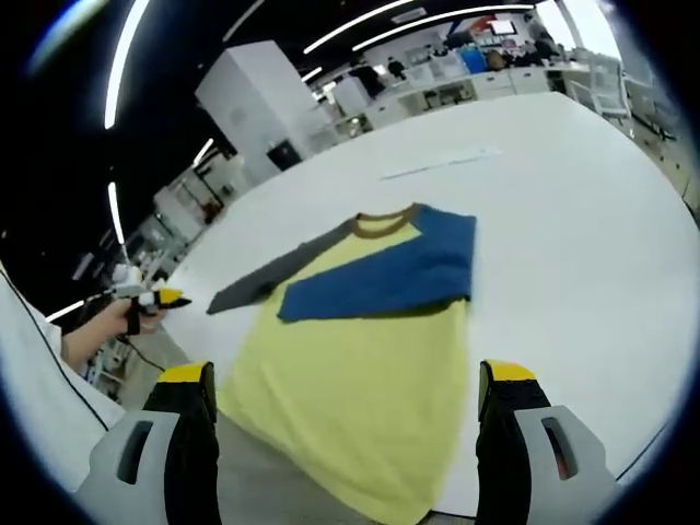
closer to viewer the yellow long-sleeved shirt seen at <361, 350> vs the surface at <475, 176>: The yellow long-sleeved shirt seen at <361, 350>
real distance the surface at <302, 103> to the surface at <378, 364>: 3.435 m
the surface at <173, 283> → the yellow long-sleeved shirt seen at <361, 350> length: 1.409 m
